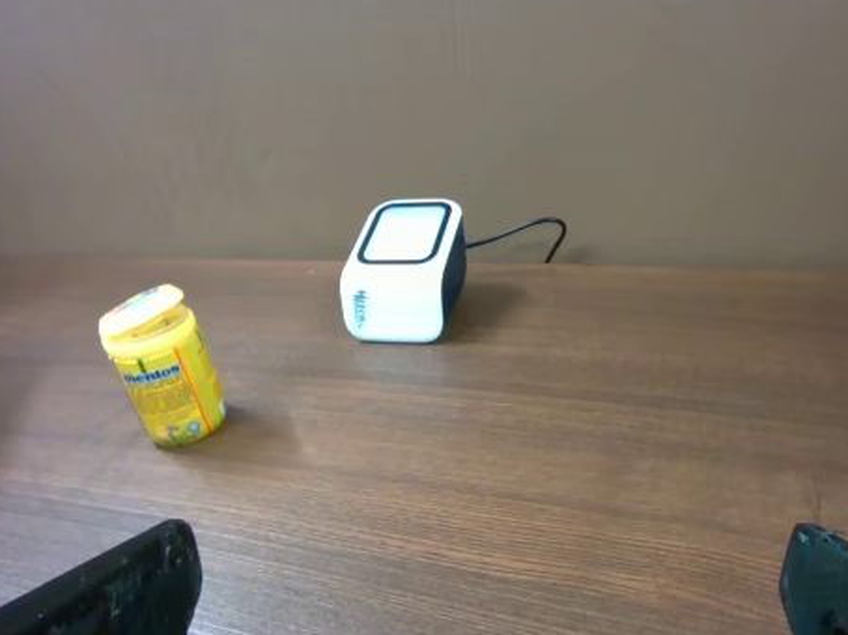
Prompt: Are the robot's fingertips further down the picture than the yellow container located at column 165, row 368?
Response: yes

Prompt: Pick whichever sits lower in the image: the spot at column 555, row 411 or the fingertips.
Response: the fingertips

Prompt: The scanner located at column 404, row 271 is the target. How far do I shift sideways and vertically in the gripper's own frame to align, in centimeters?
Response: left by 7.4 cm, then down by 9.3 cm

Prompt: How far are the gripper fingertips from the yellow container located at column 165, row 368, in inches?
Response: around 14.3 in

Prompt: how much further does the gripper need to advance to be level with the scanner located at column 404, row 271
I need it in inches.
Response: around 15.7 in

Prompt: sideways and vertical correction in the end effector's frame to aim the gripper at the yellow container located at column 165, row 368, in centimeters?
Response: left by 21.3 cm, then down by 11.5 cm

